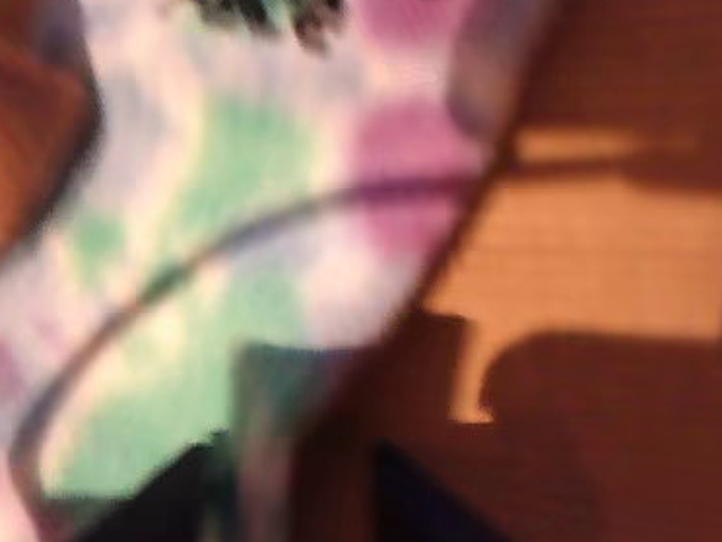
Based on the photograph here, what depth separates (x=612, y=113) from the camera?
0.444 ft

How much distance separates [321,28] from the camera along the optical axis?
125 millimetres

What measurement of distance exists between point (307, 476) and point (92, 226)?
0.053 m

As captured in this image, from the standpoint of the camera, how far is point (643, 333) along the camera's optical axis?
0.439ft

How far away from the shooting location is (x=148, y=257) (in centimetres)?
13.5

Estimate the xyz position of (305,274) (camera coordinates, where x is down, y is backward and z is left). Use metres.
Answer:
(0.001, -0.124, 0.008)

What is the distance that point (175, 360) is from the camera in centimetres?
13.1

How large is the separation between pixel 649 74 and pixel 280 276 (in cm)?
6.2

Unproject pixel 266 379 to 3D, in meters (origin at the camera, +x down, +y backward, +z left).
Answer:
(0.015, -0.119, 0.013)

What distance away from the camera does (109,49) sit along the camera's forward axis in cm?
13.4

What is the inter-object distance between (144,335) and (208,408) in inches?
0.63

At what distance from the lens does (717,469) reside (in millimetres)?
132

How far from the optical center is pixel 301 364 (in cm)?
11.9

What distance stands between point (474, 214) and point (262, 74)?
3.8 cm

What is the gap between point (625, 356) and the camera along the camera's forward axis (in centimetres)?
13.4

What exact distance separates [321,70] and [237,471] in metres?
0.057

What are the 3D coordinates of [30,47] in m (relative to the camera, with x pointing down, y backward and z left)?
(-0.036, -0.138, 0.053)
